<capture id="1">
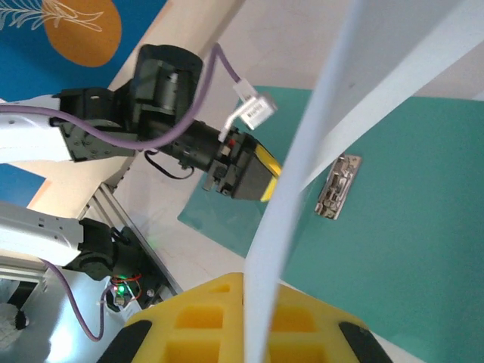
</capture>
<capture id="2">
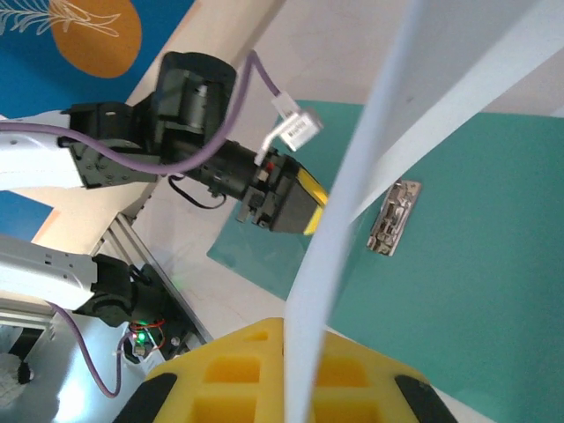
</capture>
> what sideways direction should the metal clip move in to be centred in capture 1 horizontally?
left
